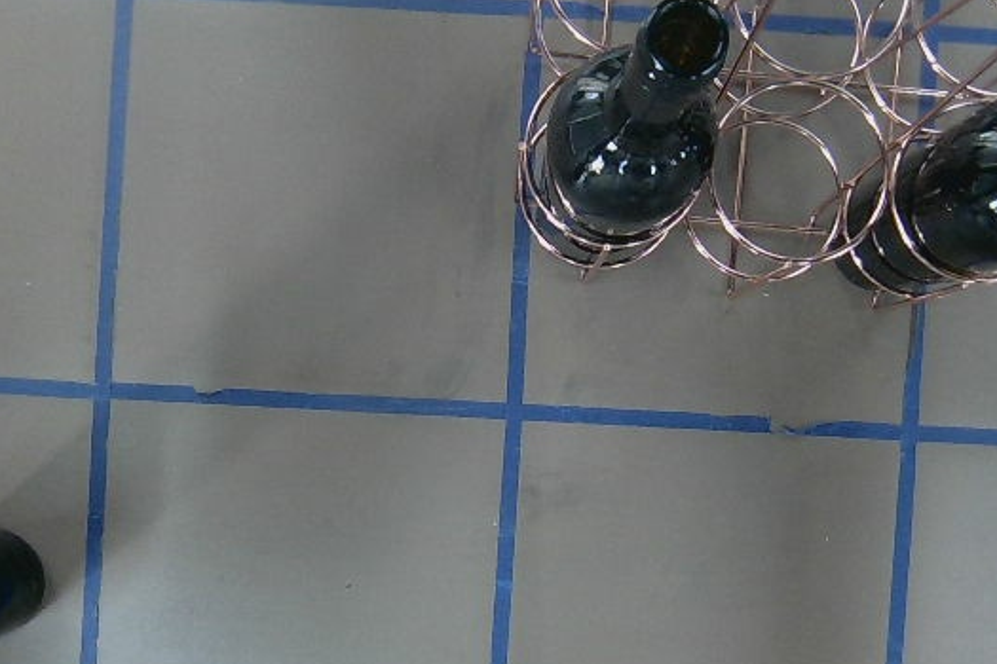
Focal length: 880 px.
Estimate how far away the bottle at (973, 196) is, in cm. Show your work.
True size ≈ 6.5 cm
Endpoints: (954, 127), (994, 271)
Size in pixels = sqrt((994 - 954)^2 + (271 - 127)^2) = 149 px
Depth = focal length * true size / size in pixels = 880 * 6.5 / 149 = 38.4 cm
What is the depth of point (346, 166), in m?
0.520
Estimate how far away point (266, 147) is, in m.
0.519
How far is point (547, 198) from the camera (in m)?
0.425
